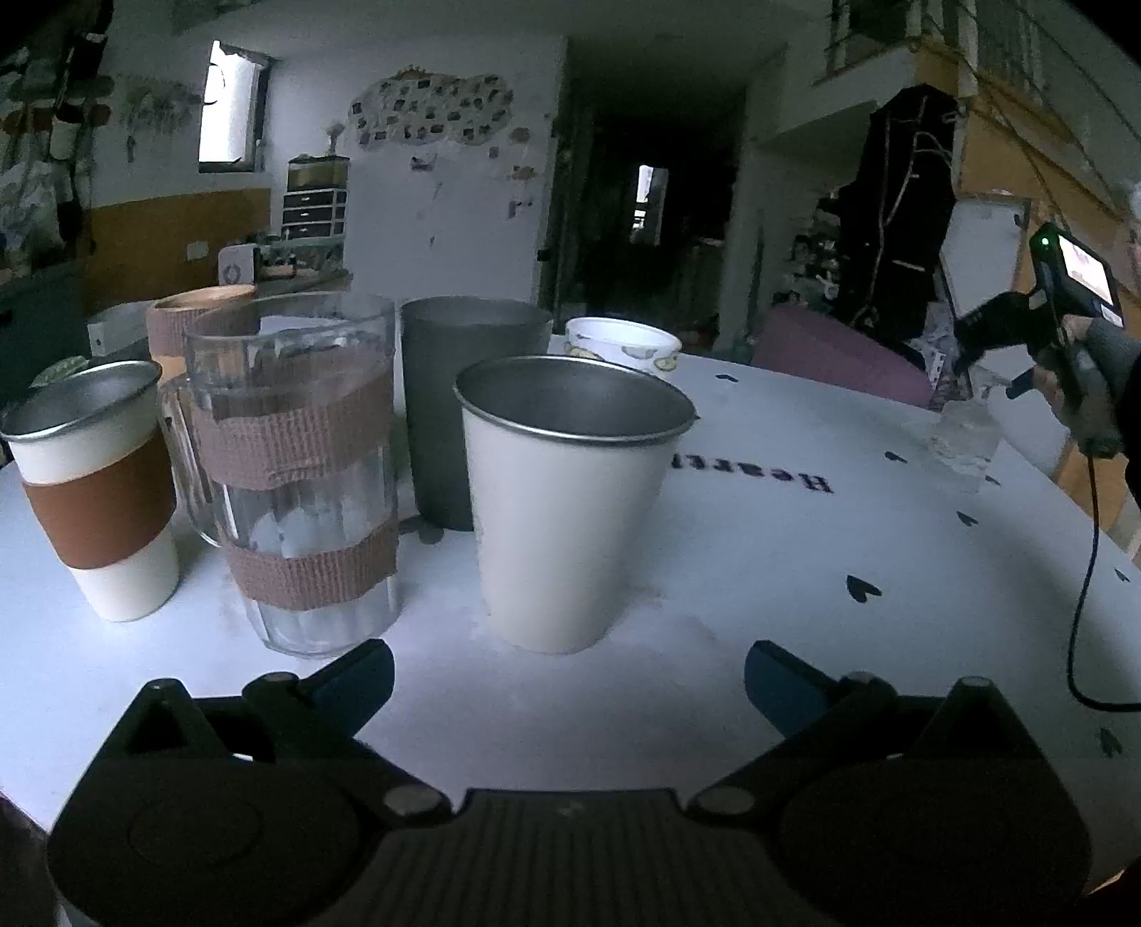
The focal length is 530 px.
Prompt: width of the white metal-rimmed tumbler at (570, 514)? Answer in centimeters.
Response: 6.4

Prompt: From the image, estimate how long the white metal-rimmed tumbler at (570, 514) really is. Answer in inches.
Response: 4.3

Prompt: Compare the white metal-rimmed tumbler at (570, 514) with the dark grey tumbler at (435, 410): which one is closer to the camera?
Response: white metal-rimmed tumbler

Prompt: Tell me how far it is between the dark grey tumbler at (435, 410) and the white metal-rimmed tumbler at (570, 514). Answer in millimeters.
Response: 103

